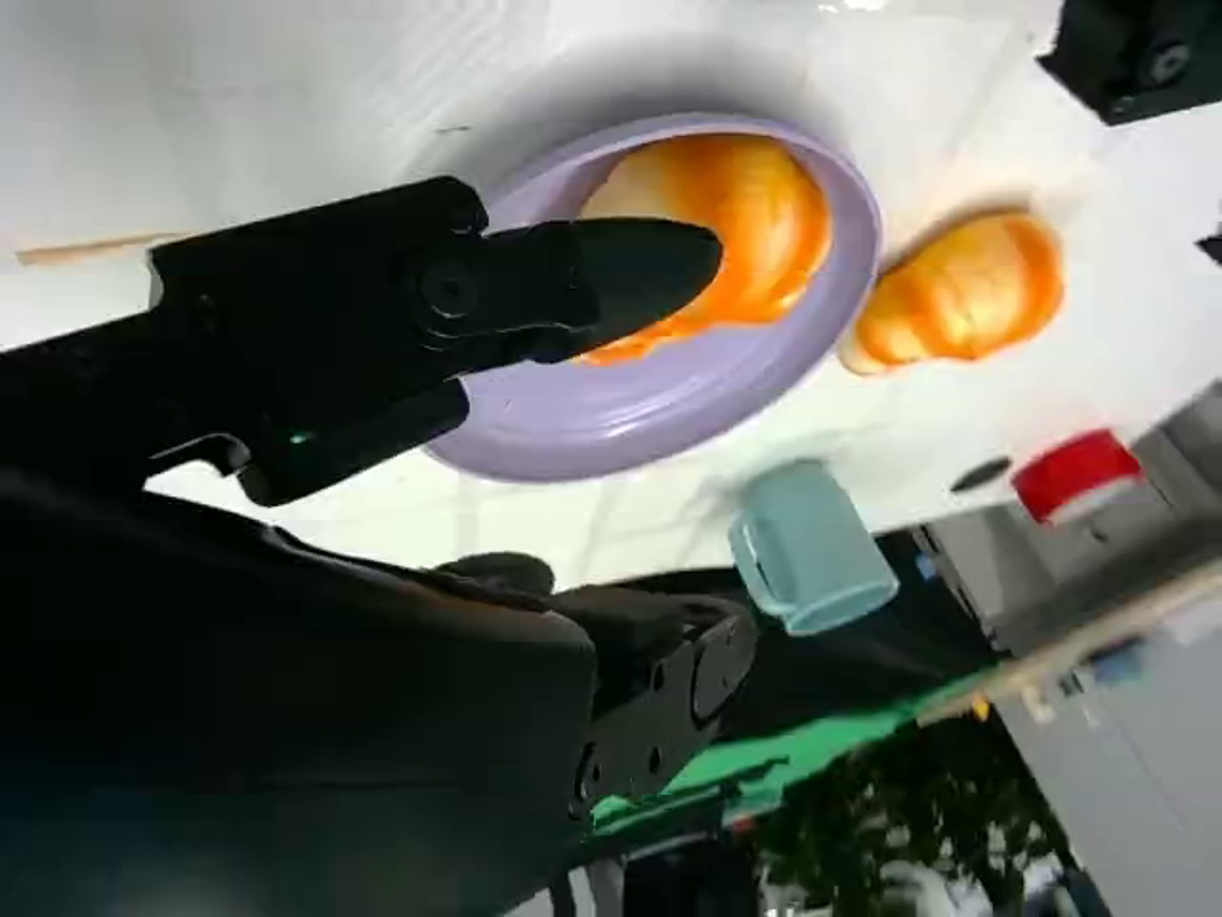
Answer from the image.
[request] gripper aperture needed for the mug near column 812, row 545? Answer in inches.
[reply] 3.4
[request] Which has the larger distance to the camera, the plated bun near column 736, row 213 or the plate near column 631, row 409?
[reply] plate
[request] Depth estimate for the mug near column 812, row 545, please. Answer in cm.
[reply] 46.5
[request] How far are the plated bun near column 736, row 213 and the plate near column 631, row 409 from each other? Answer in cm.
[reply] 14.4
